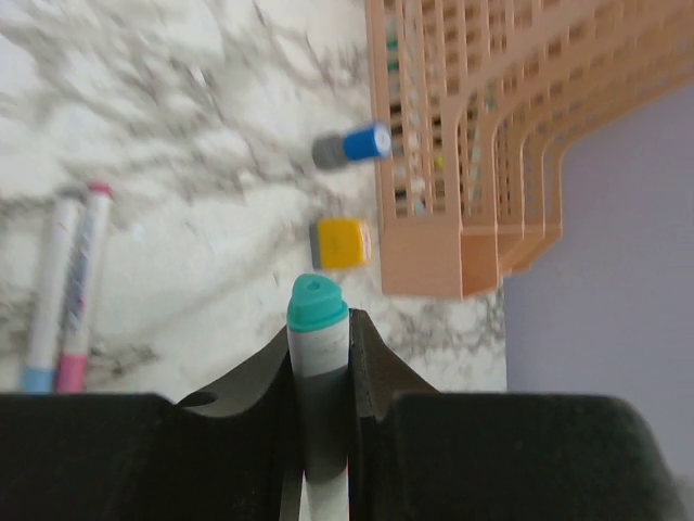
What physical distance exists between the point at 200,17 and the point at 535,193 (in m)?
0.44

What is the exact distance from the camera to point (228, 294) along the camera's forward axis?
0.30m

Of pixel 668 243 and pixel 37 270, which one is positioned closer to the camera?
pixel 37 270

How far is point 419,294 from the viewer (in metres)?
0.41

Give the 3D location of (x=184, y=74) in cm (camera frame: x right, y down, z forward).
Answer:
(-10.9, -12.5, 27.6)

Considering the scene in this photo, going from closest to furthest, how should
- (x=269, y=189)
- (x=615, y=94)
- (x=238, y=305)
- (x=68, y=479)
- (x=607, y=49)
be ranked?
1. (x=68, y=479)
2. (x=238, y=305)
3. (x=269, y=189)
4. (x=607, y=49)
5. (x=615, y=94)

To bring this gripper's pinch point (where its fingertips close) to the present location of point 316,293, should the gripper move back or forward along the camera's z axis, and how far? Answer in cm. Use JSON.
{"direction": "back", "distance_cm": 6.1}

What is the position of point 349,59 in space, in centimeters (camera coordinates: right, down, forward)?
(-0.1, -19.5, 40.0)

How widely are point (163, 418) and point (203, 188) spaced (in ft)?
0.90

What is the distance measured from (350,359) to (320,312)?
19 millimetres

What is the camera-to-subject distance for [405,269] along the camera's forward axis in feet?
1.37

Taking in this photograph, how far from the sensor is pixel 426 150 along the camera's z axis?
1.297 feet

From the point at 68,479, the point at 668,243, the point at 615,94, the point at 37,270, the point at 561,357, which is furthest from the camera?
the point at 561,357

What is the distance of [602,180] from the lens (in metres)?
0.60

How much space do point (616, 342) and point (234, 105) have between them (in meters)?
0.60

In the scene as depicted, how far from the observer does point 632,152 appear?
0.57 m

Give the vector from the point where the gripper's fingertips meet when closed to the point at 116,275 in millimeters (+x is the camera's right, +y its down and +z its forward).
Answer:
(-129, -13, 95)

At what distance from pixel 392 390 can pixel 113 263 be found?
0.22 meters

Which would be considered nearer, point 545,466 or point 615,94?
point 545,466

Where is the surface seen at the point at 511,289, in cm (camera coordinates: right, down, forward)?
(26.4, 3.8, 69.9)

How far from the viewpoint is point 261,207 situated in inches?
12.71

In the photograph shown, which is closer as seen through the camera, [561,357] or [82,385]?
[82,385]

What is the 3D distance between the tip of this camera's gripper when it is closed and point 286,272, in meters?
0.20

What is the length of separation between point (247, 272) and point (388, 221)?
0.545 feet

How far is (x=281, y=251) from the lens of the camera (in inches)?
13.29

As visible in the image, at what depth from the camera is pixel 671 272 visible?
1.830 feet

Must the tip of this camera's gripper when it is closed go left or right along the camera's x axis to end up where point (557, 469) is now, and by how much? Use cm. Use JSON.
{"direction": "right", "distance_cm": 2.2}
